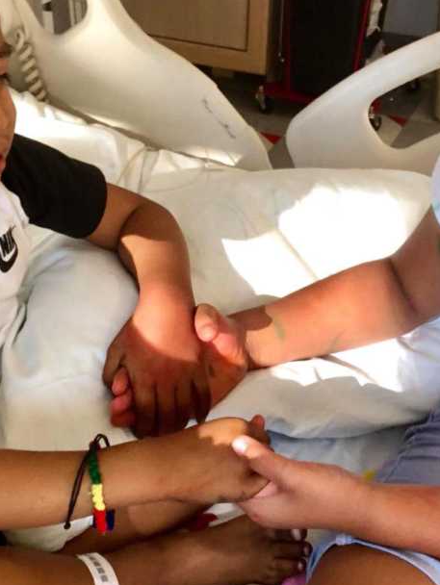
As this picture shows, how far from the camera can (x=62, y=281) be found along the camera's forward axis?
115 cm

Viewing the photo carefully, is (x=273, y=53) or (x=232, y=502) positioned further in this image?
(x=273, y=53)

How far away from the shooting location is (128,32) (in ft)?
5.27

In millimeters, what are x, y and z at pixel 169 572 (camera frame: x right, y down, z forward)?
(-50, 283, 979)

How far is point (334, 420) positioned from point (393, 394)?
3.1 inches

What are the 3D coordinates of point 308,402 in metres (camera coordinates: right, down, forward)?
(0.10, 0.13, 1.11)

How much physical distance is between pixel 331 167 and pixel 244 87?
1.62m

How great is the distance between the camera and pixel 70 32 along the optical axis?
5.33 ft

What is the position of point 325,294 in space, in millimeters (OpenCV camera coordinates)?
(127, 3, 1147)

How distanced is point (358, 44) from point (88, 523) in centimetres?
221

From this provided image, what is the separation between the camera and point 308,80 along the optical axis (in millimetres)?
2982

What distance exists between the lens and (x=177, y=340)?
1.08m

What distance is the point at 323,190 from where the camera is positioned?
1358 mm

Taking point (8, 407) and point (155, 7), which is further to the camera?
point (155, 7)

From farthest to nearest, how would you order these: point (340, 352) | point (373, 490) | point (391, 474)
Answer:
point (340, 352) → point (391, 474) → point (373, 490)

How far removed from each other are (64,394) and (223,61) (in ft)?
7.12

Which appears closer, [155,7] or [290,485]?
[290,485]

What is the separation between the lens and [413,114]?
3.04 m

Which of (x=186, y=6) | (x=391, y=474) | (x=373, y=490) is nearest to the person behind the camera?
(x=373, y=490)

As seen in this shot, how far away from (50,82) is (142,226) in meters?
0.59

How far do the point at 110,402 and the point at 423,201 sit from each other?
21.4 inches

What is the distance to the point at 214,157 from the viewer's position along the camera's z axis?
5.59 ft

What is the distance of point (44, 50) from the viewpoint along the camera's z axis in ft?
5.42
